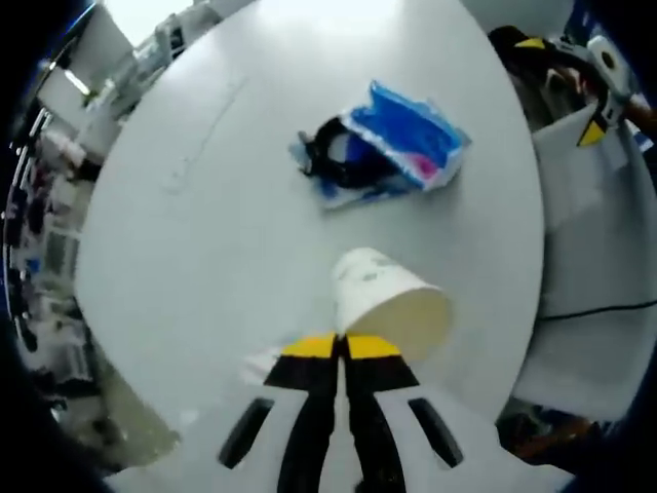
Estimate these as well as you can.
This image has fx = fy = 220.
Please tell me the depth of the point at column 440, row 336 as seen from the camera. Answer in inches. 4.5
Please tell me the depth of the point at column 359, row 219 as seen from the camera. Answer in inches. 9.6
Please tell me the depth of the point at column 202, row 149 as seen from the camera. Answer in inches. 11.7
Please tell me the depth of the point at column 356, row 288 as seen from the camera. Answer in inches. 5.3
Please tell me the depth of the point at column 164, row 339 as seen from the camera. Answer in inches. 9.4
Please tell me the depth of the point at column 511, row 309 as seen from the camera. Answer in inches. 7.9
